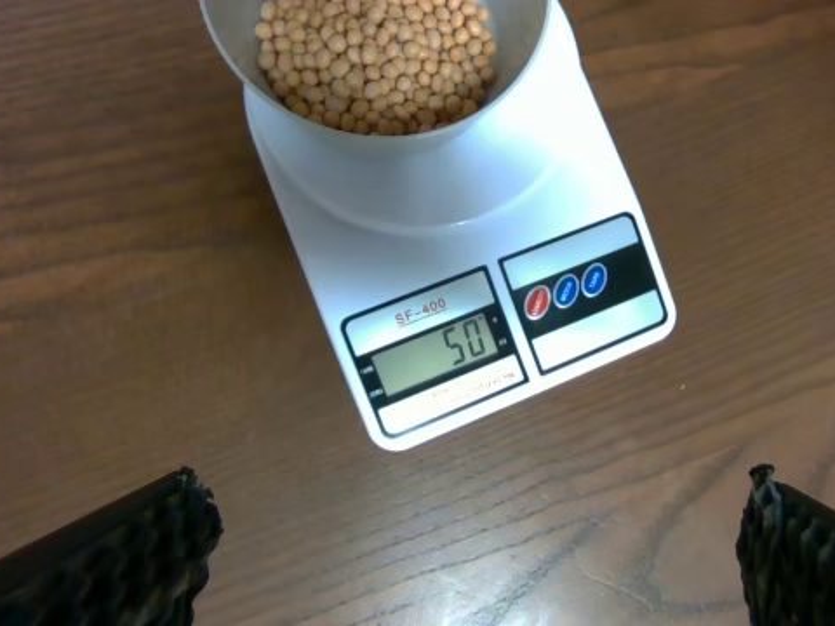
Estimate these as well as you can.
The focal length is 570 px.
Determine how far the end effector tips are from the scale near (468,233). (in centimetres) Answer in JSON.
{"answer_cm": 16.8}
